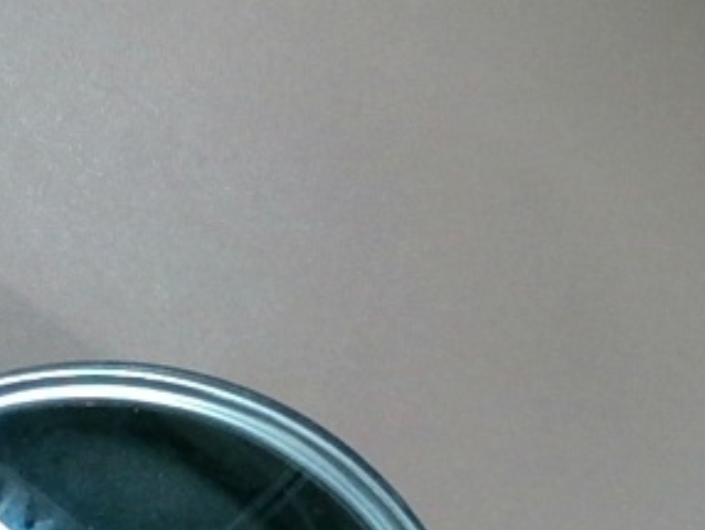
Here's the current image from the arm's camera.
between point x=499, y=321 and point x=218, y=457 which is further from camera

Point x=499, y=321.

For this image, determine the depth of point x=6, y=299. Report lengths in inches.

10.4 inches.

Say how far point x=499, y=321 is from point x=129, y=53. Report lengths in inches.

5.4 inches.

Checking: how far is point x=60, y=45 from my camera right now (inches)?

10.8 inches.

